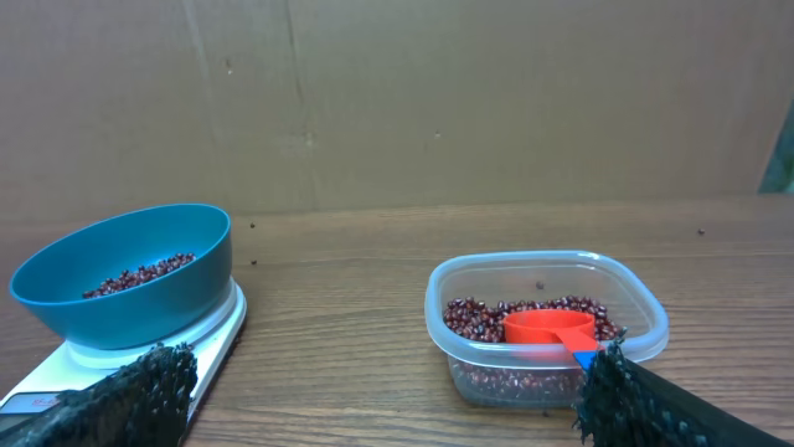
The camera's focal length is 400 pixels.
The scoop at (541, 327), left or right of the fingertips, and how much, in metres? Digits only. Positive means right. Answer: +0.107
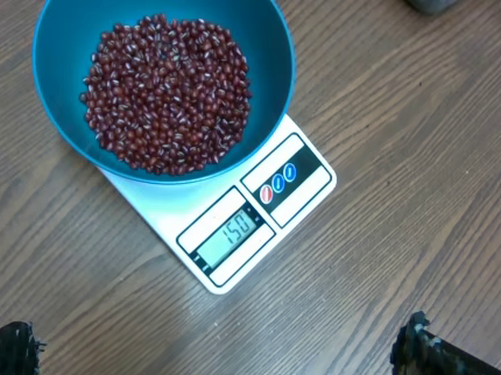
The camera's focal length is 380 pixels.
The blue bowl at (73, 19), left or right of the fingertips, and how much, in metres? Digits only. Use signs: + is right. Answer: -0.103
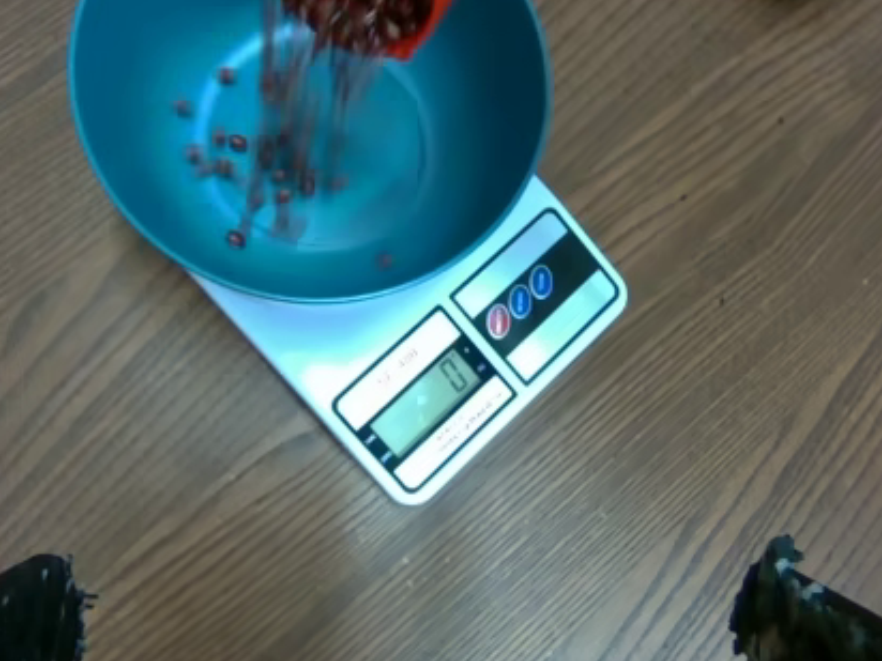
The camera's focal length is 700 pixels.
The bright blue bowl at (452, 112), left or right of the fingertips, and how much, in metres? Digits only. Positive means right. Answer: +0.015
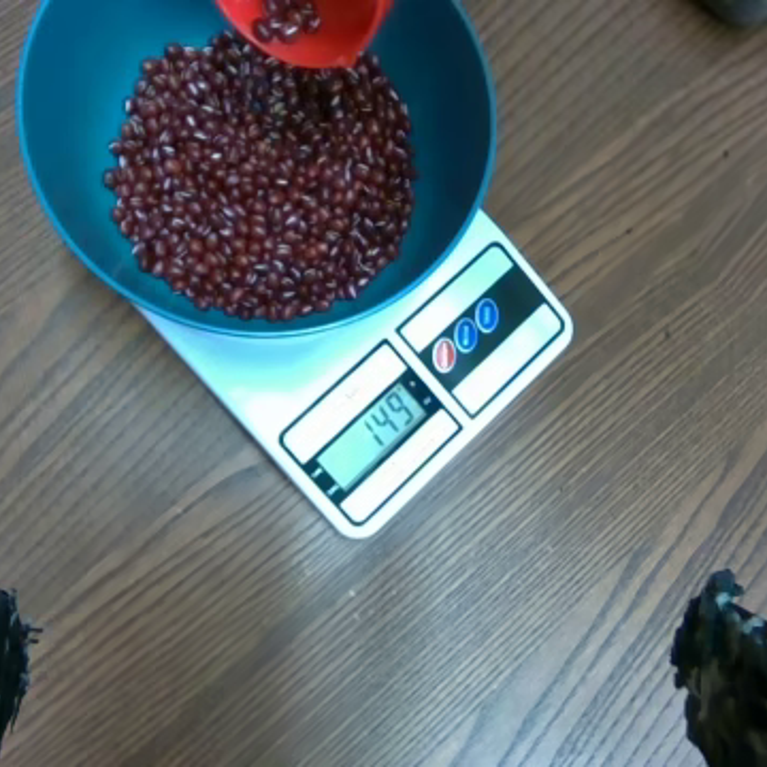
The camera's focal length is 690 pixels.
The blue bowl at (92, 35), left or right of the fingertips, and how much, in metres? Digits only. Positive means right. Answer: -0.103
